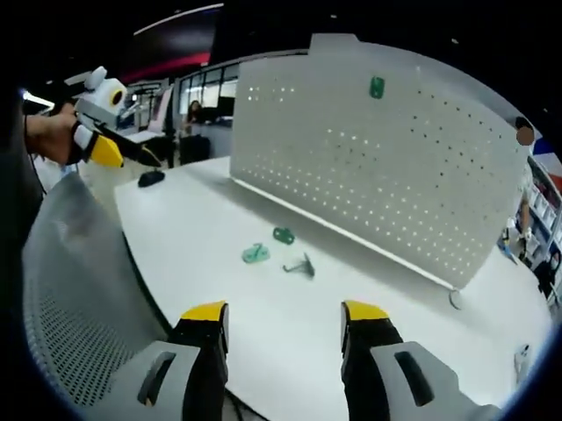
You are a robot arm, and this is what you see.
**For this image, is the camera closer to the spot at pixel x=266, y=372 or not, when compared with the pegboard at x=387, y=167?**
yes

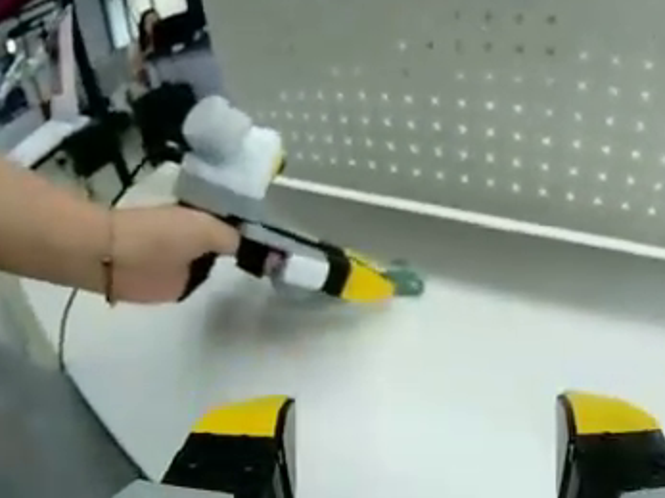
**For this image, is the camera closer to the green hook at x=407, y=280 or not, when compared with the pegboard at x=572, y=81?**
no

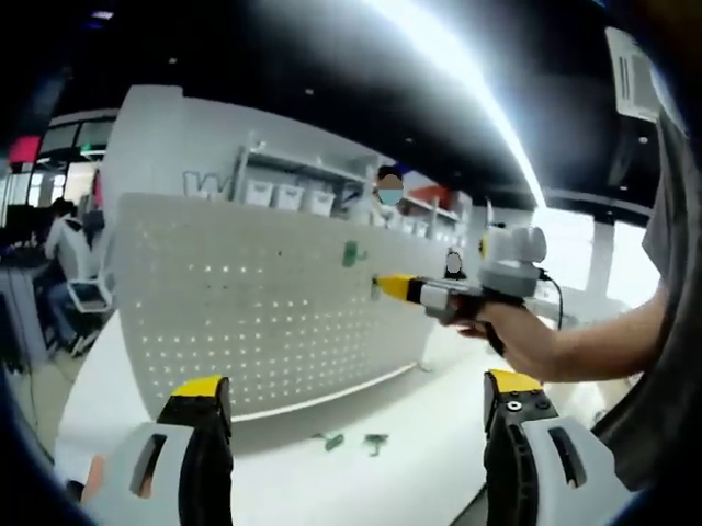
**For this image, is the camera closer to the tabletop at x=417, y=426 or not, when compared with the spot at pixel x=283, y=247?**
no

